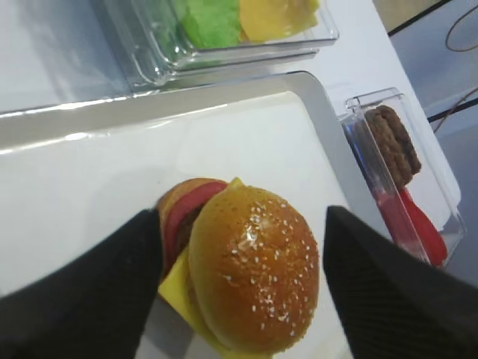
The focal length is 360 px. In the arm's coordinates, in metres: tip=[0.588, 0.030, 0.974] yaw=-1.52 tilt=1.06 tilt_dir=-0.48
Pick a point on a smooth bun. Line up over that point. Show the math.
Smooth bun: at (255, 254)
Going straight down, the gripper lands at: (96, 289)
Offset right in the picture ≈ 0.043 m
Offset up in the picture ≈ 0.011 m
Picture right, in the arm's axes = (cos(yaw), sin(yaw)) = (cos(-1.52), sin(-1.52)) = (0.051, -0.999)
Picture up, in the arm's axes = (-sin(yaw), cos(yaw)) = (0.999, 0.051)
Move = offset right · picture right + offset up · picture up = 0.043 · (0.051, -0.999) + 0.011 · (0.999, 0.051) = (0.013, -0.042) m
Target = tip + move = (0.588, 0.030) + (0.013, -0.042) = (0.601, -0.012) m
Length of the move = √(0.013² + (-0.042)²) = 0.044 m
Lined up before the move (within 0.02 m)? 0.044 ≥ 0.02, so no
